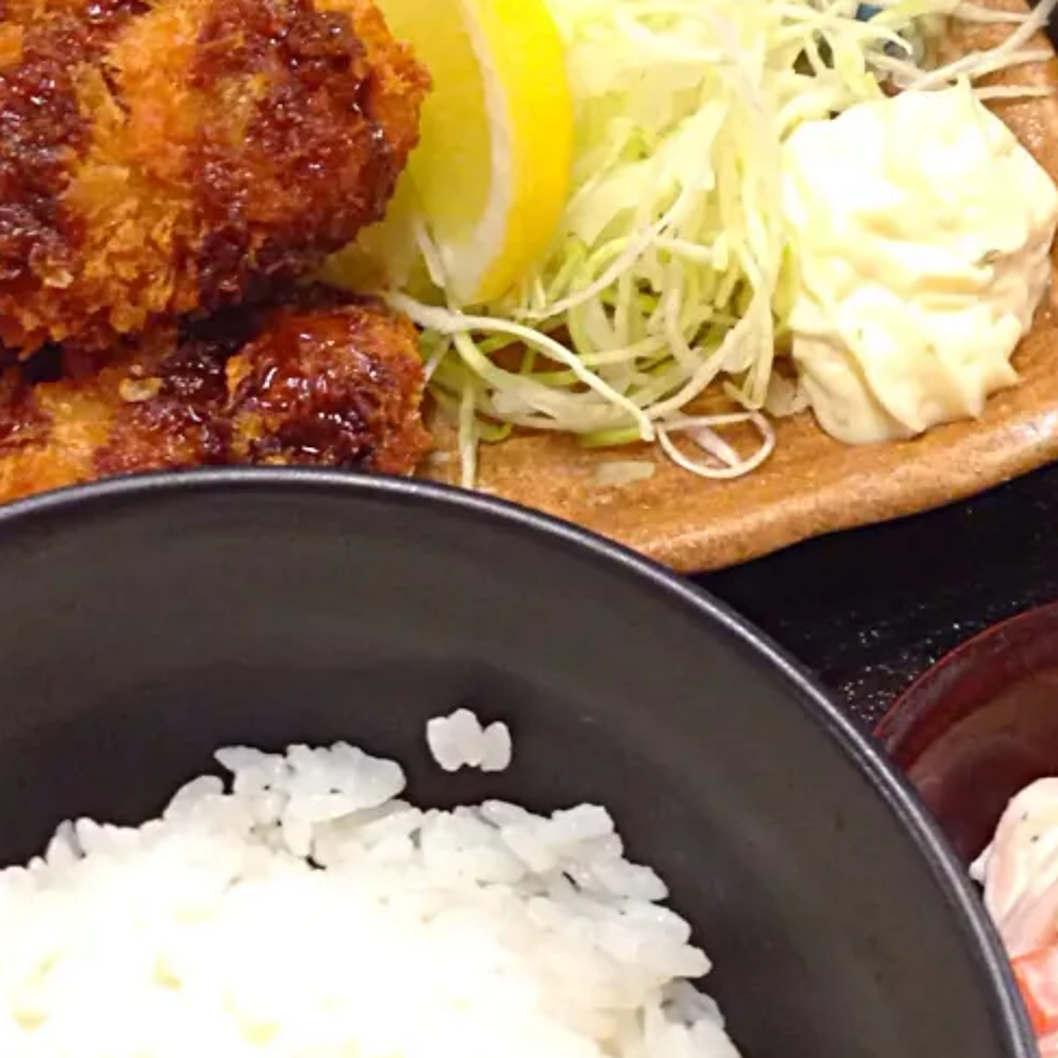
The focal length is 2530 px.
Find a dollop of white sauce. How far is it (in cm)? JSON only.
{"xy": [913, 259], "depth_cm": 32.9}
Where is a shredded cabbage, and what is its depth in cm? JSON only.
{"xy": [652, 72], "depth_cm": 35.1}
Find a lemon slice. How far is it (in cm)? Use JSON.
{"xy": [459, 44], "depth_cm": 32.3}
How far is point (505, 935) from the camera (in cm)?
26.2
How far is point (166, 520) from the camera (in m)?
0.244
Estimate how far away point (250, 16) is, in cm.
30.4
